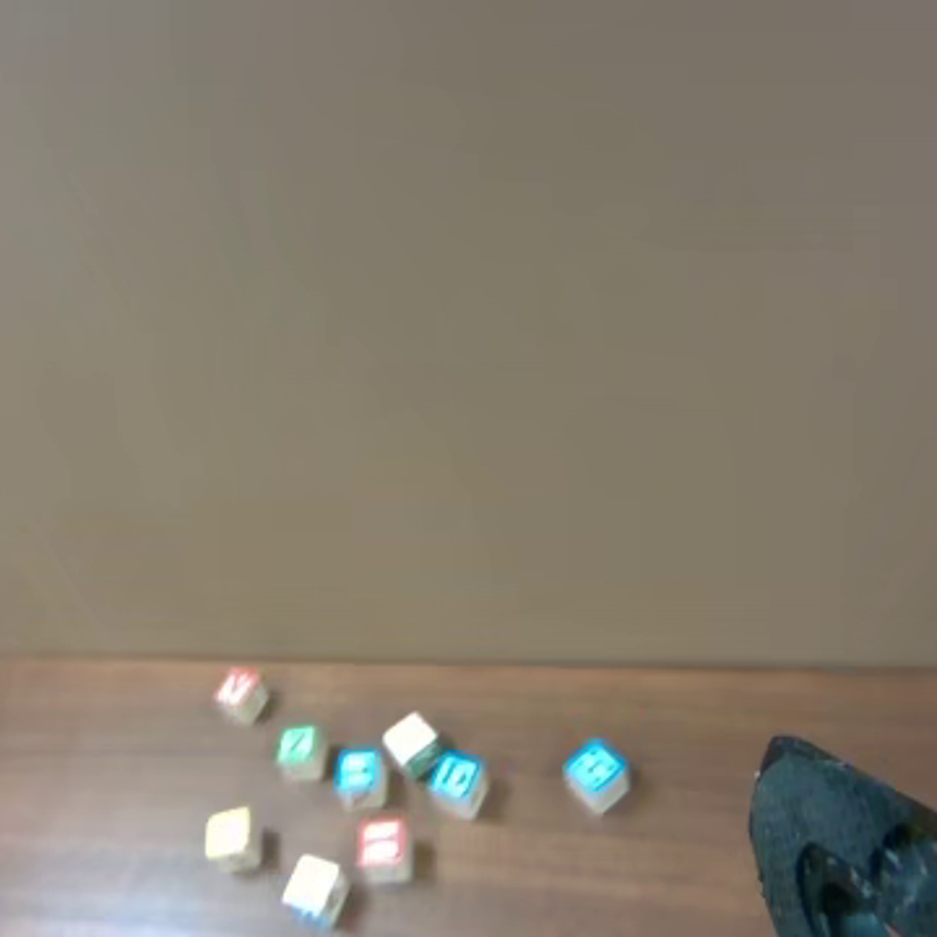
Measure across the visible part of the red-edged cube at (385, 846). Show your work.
Physical size ≈ 4.2 cm
Opposite edges: (385, 818), (385, 883)
Apparent size = 883 - 818 = 65 px
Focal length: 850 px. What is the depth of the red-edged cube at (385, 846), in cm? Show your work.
Distance from the camera = focal length · physical size / apparent size = 850 · 4.2 / 65 = 54.9 cm
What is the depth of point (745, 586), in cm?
57.3
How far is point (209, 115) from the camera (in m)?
0.434
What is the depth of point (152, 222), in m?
0.488
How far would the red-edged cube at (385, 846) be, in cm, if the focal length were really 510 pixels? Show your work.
Distance from the camera = focal length · physical size / apparent size = 510 · 4.2 / 65 = 33.0 cm
